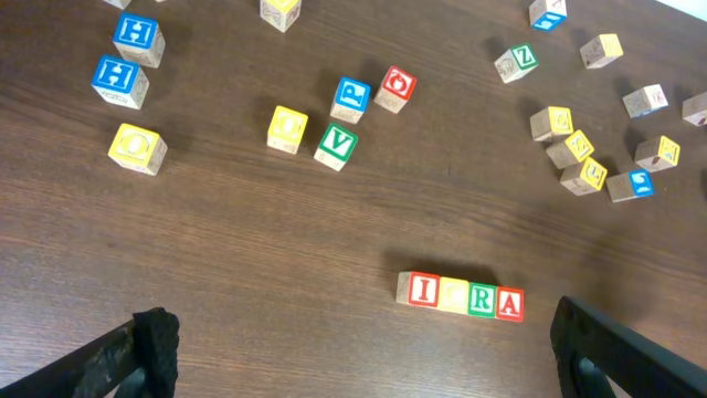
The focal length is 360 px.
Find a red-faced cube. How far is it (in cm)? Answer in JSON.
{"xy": [399, 83], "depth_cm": 36.6}
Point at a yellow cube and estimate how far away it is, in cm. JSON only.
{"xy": [288, 123], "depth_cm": 32.9}
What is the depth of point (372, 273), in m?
0.350
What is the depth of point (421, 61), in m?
0.416
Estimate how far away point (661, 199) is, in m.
0.466
